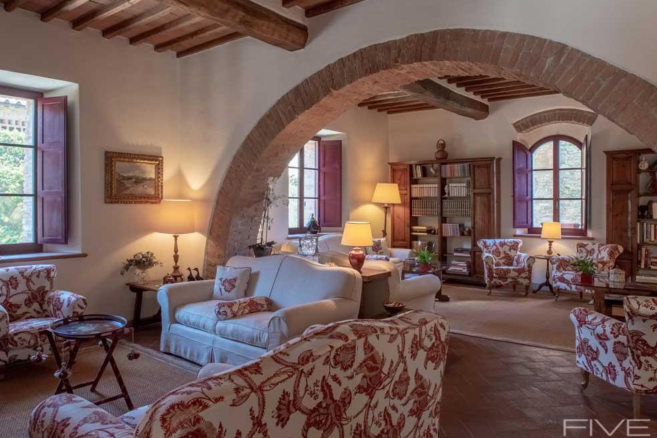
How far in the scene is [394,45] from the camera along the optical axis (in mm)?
4207

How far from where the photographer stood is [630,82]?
10.3ft

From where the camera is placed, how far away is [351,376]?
6.29ft

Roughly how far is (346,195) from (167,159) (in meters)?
3.44

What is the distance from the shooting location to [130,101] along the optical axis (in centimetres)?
555

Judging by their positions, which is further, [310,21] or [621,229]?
[621,229]

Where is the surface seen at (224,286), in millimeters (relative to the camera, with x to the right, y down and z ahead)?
(-1004, 643, 4782)

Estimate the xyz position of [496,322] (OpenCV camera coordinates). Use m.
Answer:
(2.00, 1.22, 5.87)

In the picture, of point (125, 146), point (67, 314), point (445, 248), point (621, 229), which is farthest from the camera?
point (445, 248)

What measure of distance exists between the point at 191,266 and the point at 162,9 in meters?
2.95

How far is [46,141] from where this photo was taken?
520 cm

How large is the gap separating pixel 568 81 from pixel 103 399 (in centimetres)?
397

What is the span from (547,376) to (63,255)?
4.65 metres

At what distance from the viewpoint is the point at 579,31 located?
3.33 meters

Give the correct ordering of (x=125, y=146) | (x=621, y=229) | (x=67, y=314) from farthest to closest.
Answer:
(x=621, y=229) > (x=125, y=146) > (x=67, y=314)

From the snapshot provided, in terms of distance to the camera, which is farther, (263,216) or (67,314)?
(263,216)

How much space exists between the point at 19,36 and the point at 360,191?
218 inches

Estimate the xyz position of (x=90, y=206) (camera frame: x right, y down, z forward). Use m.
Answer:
(-2.49, -0.13, 5.19)

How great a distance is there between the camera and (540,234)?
818 cm

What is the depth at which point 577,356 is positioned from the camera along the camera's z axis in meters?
3.62

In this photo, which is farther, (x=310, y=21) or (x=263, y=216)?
(x=263, y=216)

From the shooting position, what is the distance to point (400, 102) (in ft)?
27.9

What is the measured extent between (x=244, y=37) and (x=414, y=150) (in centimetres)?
476
